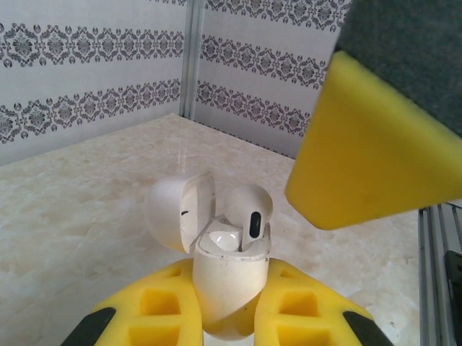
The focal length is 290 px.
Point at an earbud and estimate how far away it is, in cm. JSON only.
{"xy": [249, 205], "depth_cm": 8.7}
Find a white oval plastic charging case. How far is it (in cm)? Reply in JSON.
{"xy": [229, 273], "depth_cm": 7.0}
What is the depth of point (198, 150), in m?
0.703
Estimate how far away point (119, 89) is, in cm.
70.5
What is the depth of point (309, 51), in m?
0.696
